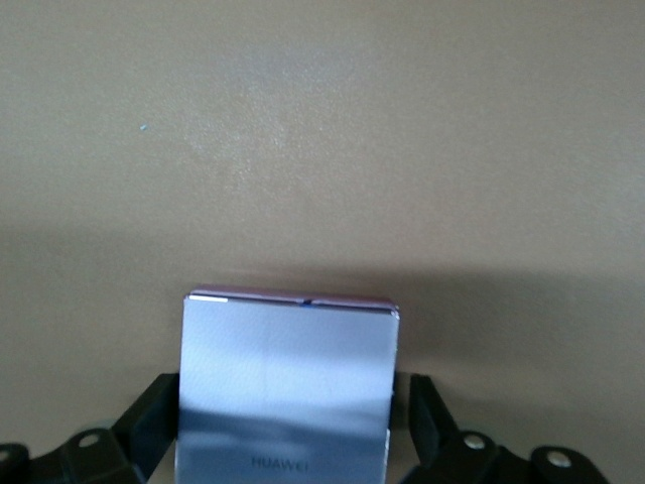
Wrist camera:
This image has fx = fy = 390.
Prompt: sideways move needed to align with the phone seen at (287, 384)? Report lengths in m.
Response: 0.002 metres left

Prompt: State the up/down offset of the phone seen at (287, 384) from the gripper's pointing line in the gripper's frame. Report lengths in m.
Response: 0.015 metres up

